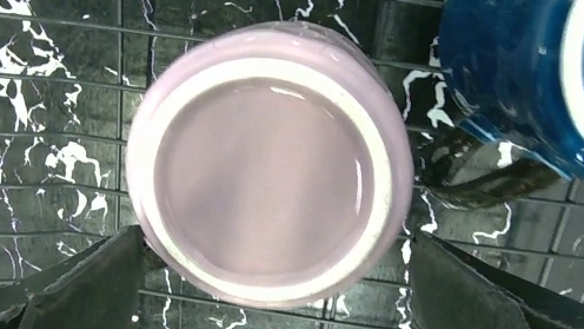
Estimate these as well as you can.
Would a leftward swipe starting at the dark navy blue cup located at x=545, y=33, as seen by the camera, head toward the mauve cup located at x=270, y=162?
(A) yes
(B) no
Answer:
A
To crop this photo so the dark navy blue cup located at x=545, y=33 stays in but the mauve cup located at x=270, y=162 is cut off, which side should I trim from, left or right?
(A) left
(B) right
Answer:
A
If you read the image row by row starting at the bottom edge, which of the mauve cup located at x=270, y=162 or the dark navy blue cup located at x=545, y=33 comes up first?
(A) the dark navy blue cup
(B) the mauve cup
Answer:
B
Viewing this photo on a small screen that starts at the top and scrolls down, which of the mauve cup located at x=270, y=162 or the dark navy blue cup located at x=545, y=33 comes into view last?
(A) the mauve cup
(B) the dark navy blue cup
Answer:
A
